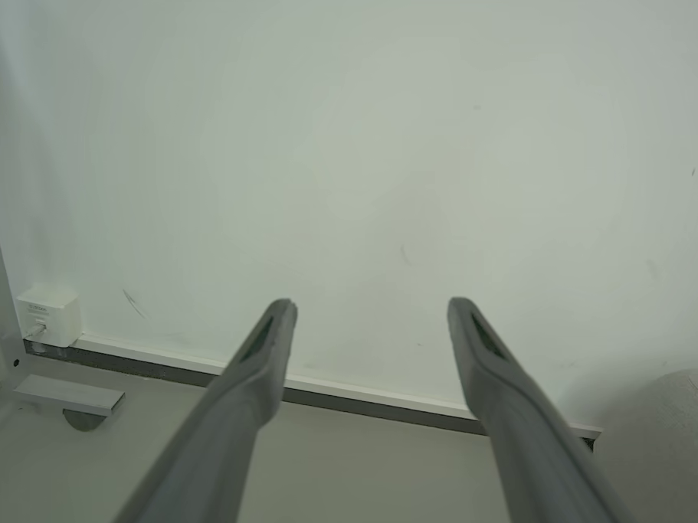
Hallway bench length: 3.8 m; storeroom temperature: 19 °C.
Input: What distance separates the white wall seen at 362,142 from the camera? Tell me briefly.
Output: Looks like 53.1 cm.
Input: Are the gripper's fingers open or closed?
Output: The gripper's fingers are open, with a wide gap between them.
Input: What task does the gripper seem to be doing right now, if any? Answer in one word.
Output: None
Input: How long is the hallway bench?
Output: The hallway bench is 3.8 m long.
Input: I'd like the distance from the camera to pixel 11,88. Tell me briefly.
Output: Roughly 51.6 cm.
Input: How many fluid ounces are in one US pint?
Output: There are 16 US fluid ounces in one US pint.
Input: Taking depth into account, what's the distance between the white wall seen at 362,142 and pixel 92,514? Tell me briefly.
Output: I'd say 62.4 cm.
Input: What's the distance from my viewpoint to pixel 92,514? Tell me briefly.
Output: I'd say 49.7 cm.
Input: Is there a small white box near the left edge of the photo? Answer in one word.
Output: Yes
